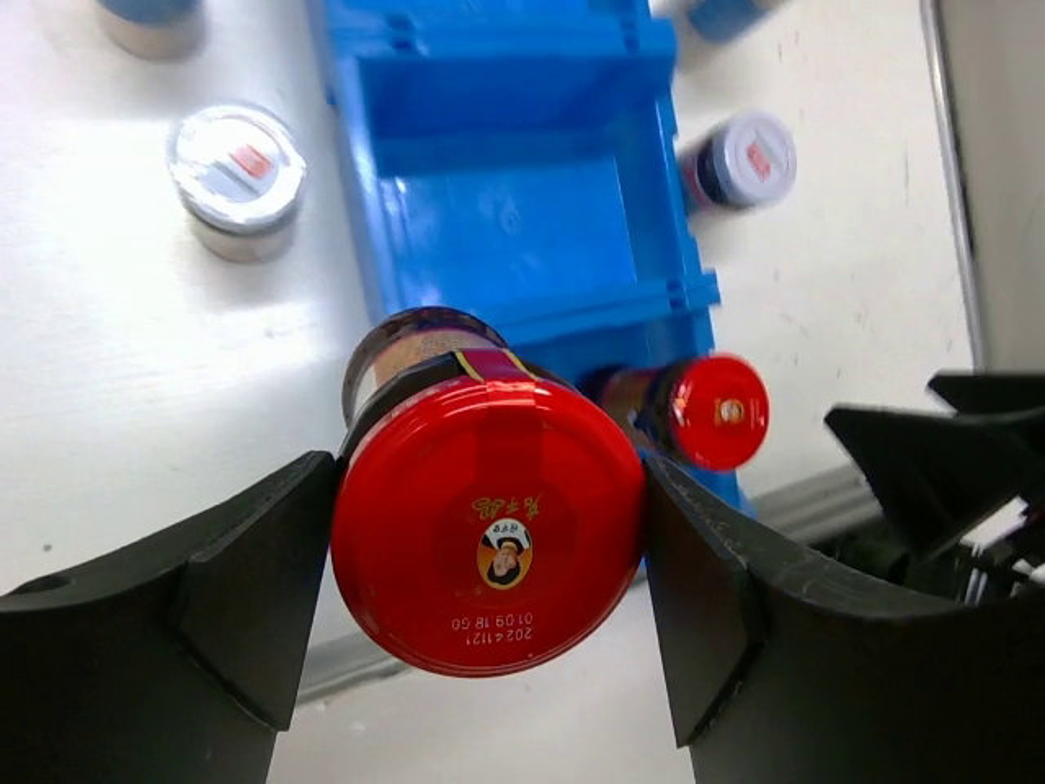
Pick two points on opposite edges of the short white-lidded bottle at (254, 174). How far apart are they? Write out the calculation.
Physical span ≈ 5.9 cm
Edges: (187, 205), (300, 154)
Span in pixels = √((300 − 187)² + (205 − 154)²) = 124 px
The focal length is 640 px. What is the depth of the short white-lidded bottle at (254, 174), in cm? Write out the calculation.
Distance from the camera = focal length × physical span / span in pixels = 640 × 5.9 / 124 = 30.5 cm
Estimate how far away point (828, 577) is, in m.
0.08
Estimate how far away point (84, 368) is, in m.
0.36
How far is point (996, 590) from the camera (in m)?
0.43
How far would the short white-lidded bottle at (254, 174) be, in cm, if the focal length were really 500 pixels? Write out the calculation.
Distance from the camera = focal length × physical span / span in pixels = 500 × 5.9 / 124 = 23.8 cm
